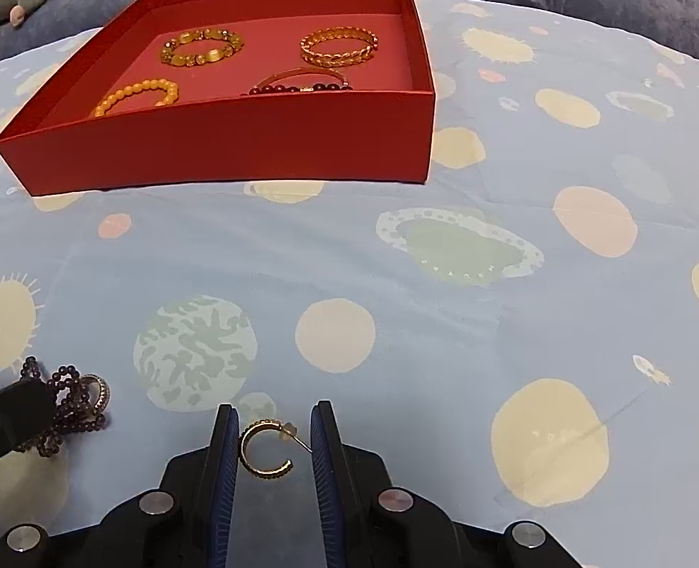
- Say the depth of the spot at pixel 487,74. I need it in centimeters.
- Depth: 27.2 cm.
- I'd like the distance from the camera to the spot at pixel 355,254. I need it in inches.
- 7.2 in, roughly.
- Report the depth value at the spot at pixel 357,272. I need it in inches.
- Roughly 7.0 in.
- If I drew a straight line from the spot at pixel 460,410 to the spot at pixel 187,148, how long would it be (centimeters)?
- Close to 16.6 cm.
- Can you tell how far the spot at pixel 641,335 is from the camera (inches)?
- Approximately 6.2 in.
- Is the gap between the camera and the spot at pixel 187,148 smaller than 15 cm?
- No.
